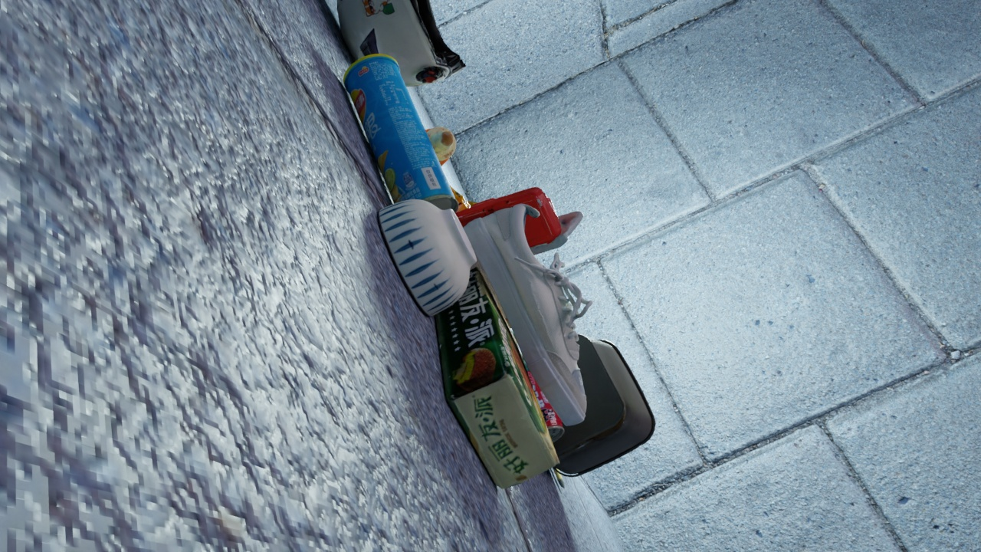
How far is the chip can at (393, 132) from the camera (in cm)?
82.8
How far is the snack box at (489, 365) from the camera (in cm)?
70.5
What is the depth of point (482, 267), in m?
1.137
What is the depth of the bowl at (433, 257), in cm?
68.9
